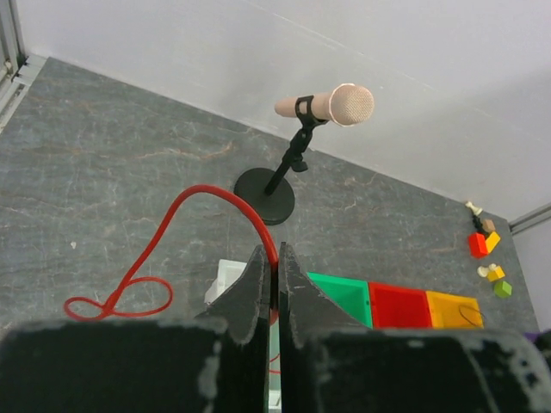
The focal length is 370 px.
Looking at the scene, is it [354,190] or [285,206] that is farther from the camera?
[354,190]

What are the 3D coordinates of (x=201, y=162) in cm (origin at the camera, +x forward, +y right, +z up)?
(66.9, -13.3, 8.0)

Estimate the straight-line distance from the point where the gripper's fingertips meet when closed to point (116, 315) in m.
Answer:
0.43

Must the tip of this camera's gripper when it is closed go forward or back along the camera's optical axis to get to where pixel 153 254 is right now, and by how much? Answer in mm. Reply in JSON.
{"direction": "forward", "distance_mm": 407}

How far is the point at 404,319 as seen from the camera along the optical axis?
649 mm

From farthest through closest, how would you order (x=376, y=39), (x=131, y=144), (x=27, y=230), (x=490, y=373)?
(x=131, y=144)
(x=376, y=39)
(x=27, y=230)
(x=490, y=373)

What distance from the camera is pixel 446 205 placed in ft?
2.94

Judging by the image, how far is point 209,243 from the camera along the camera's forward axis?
60.1 centimetres

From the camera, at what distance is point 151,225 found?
1.885 feet

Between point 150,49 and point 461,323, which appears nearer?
point 150,49

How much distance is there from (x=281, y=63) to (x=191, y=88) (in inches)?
7.11

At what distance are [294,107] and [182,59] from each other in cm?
24.4

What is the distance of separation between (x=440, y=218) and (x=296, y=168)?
46.6cm

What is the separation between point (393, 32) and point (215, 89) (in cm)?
32.4

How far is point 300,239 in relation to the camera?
0.68 metres

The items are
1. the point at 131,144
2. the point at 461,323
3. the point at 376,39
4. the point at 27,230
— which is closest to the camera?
the point at 27,230

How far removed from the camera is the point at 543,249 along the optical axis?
0.91 meters

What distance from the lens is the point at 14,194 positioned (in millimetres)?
517

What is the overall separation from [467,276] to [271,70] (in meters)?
0.60

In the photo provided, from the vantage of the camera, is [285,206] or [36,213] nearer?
[36,213]

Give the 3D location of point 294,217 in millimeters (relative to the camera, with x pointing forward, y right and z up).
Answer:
(694, 36, -20)

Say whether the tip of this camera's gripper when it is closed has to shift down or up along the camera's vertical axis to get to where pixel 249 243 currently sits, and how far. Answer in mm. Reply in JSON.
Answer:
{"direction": "down", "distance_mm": 42}

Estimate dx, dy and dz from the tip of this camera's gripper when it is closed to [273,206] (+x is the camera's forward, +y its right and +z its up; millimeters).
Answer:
(516, -3, 20)

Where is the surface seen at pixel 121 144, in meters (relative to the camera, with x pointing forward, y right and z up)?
(0.622, -0.257, 0.103)

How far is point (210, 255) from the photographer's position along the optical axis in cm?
59.1

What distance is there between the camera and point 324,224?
0.71 meters

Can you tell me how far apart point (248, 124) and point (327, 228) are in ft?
0.87
